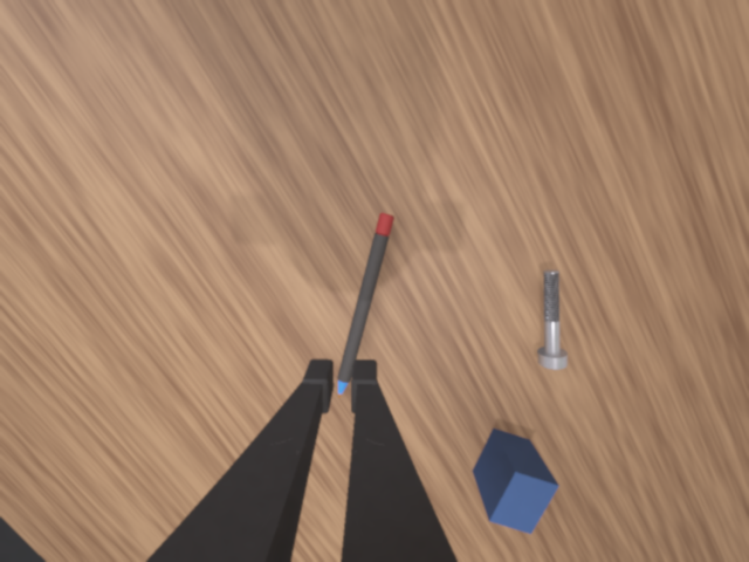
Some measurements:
alignment offset from the gripper axis to the pen ... Right: 0.3 in, then up: 0.4 in.
nearer jaws the block vs the surface at [61, 354] ... The block.
the bolt side-to-side offset from the fingertips ... Right: 4.5 in.
the surface at [47, 384] offset from fingertips ... Left: 8.3 in, then down: 2.2 in, then forward: 3.0 in.
end effector centering move for the surface at [81, 157] ... Left: 6.1 in, then up: 3.5 in.
the pen observed depth ... 6.7 in.
